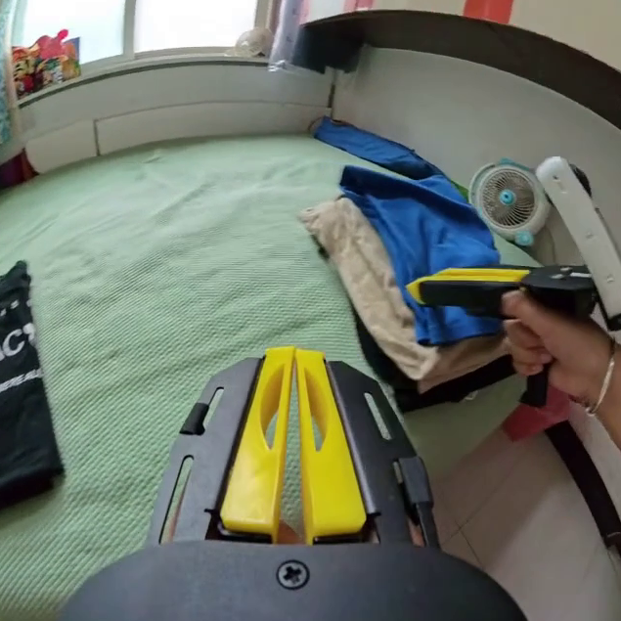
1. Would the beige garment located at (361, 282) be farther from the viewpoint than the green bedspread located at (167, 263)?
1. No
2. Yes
1.
